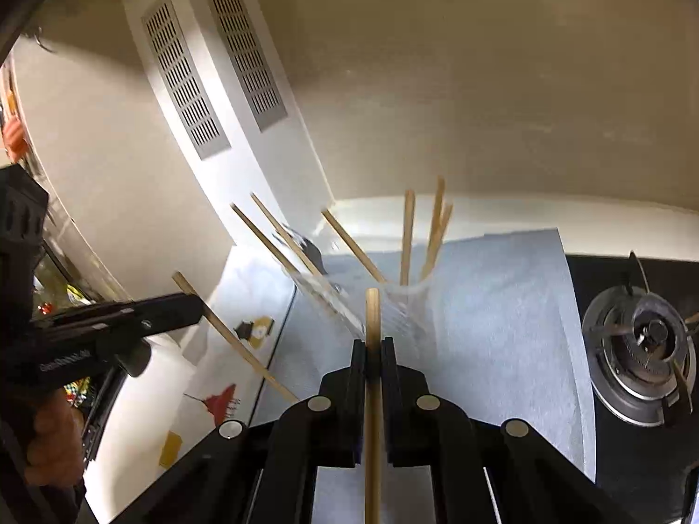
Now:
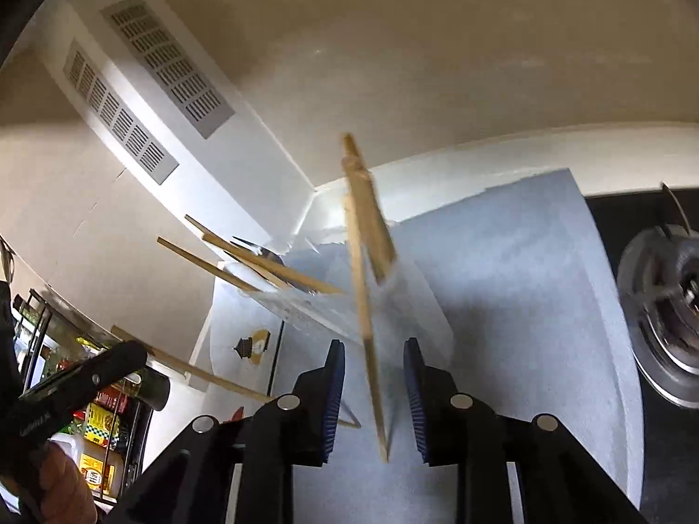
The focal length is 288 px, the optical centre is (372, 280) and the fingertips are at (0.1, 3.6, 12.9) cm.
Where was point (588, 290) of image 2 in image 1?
[558, 324]
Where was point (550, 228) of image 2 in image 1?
[533, 275]
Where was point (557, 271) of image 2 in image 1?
[534, 308]
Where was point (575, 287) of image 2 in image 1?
[547, 321]
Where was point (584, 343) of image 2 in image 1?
[550, 364]
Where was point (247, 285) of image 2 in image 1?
[292, 266]
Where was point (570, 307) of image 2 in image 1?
[541, 336]
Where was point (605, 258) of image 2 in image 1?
[575, 303]
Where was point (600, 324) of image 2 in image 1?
[565, 348]
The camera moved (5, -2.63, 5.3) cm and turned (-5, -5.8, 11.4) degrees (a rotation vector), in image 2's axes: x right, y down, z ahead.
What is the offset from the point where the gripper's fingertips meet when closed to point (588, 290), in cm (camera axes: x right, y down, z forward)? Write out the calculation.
Same point in image 1: (558, 324)
Lens distortion: large, but it has little effect on this depth
Corrected for the turn = (558, 324) rotated by (5, 5.8, -11.4) degrees = (604, 258)
Parallax in y = 258 - 290 = -32 px
Pixels from centre = 258 - 280 = -22 px
Depth = (focal length · move down - pixels from centre · move ahead) / parallax = (288 · (-2.63) - (-22) · 5.3) / (-32) = (-757.44 - (-116.6)) / (-32) = -640.84 / (-32) = 20.0 cm
Right of the camera ≈ 19.0 cm
Down from the camera ≈ 1.0 cm
From the fingertips = (right, down, depth) - fingertips = (19.0, 1.0, 20.0) - (0.1, 3.6, 12.9) = (18.9, -2.6, 7.1) cm
Would the fingertips close on that exact spot? no
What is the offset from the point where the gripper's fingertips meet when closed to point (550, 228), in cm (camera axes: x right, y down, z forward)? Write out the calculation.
Same point in image 1: (533, 275)
Lens distortion: too large to triangulate
Depth ≈ 25.7 cm
Right of the camera ≈ 18.8 cm
Down from the camera ≈ -5.4 cm
From the fingertips = (right, down, depth) - fingertips = (18.8, -5.4, 25.7) - (0.1, 3.6, 12.9) = (18.7, -9.0, 12.8) cm
Would the fingertips close on that exact spot? no
